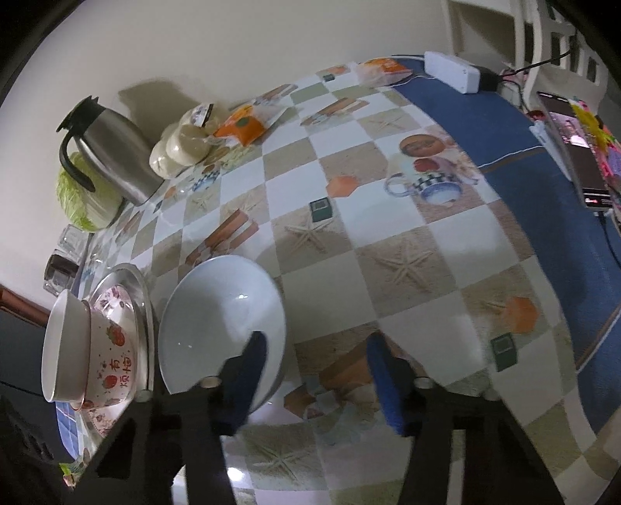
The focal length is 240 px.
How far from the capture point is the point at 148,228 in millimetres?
321

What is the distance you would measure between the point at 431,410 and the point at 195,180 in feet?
1.307

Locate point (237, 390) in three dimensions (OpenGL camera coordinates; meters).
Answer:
(-0.027, -0.042, -0.075)

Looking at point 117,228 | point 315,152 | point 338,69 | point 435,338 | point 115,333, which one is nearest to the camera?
point 435,338

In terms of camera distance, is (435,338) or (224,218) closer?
(435,338)

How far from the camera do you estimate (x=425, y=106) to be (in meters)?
0.238

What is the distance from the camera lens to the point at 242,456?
0.493 ft

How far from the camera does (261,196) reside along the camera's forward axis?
0.828 ft

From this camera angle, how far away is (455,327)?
14.4 cm

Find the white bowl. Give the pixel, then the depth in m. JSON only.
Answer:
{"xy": [217, 307], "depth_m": 0.184}

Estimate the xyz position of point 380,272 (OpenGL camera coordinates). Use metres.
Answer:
(0.051, 0.001, -0.178)

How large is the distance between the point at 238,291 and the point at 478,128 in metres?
0.325

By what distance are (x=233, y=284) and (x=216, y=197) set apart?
16.9 cm

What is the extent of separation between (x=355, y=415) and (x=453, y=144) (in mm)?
275

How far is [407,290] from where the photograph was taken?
16.6cm

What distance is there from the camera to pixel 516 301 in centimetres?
13.2

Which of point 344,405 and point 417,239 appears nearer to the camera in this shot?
point 344,405

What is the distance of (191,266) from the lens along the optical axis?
250 millimetres
